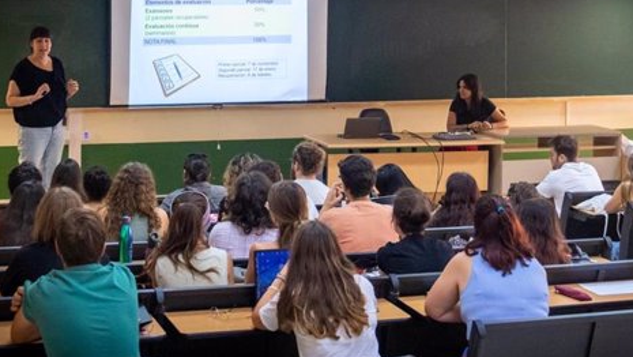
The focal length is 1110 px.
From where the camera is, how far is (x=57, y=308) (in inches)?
150

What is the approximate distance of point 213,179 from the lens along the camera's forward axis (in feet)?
35.4

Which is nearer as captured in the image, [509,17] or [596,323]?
[596,323]

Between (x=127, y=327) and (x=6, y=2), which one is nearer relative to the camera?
(x=127, y=327)

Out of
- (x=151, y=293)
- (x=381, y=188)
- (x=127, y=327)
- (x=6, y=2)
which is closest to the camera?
(x=127, y=327)

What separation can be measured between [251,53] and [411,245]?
5.85 metres

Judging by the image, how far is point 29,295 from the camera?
12.7 ft

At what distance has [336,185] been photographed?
6.65m

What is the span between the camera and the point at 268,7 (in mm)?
10591

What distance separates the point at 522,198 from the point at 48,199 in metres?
2.75

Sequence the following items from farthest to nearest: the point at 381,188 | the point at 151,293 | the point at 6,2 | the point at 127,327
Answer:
the point at 6,2, the point at 381,188, the point at 151,293, the point at 127,327

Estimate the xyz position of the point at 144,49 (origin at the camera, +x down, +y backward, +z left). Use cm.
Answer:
(-121, -1043, 161)

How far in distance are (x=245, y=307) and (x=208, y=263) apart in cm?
37

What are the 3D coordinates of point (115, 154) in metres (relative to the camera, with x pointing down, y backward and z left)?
(-0.23, -10.63, 1.92)

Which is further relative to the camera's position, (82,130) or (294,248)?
(82,130)

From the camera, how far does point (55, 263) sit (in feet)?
14.8

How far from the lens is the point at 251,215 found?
566cm

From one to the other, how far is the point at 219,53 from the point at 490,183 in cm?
284

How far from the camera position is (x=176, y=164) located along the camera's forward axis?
10.8 metres

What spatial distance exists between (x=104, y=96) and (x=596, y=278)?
6300mm

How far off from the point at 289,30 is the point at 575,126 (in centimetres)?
313

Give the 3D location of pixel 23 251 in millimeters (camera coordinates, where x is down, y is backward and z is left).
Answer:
(295, -4555, 1188)

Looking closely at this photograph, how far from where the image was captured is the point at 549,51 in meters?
11.4
